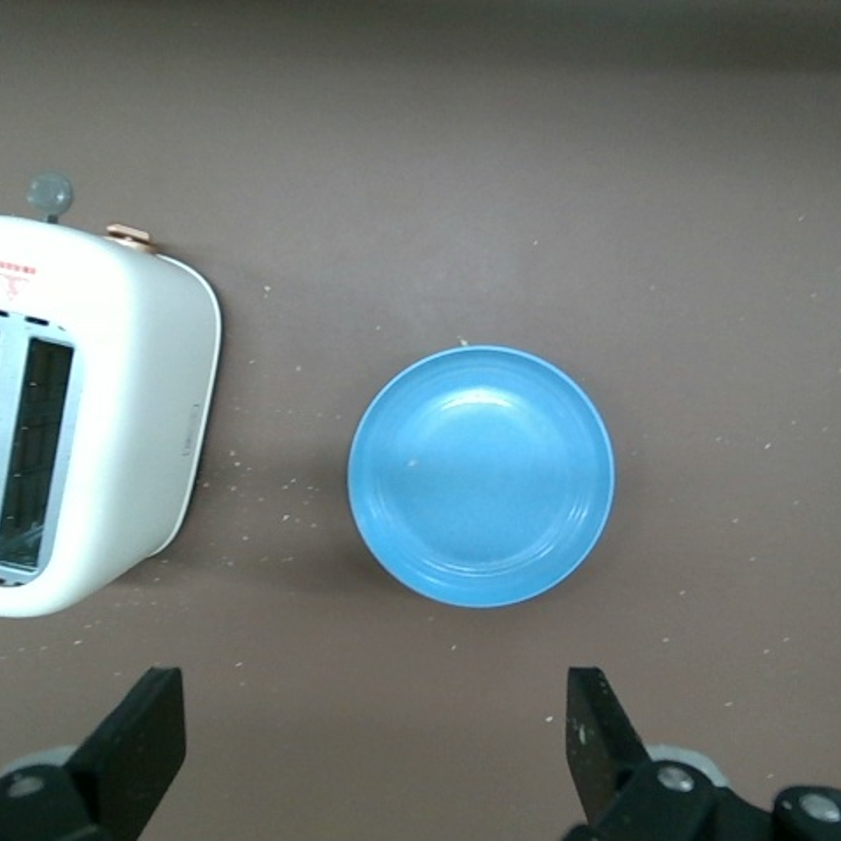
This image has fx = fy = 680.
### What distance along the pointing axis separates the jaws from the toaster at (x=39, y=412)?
220mm

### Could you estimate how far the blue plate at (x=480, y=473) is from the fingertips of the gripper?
361mm

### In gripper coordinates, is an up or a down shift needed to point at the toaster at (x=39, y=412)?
up

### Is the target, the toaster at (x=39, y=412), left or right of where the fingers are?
left

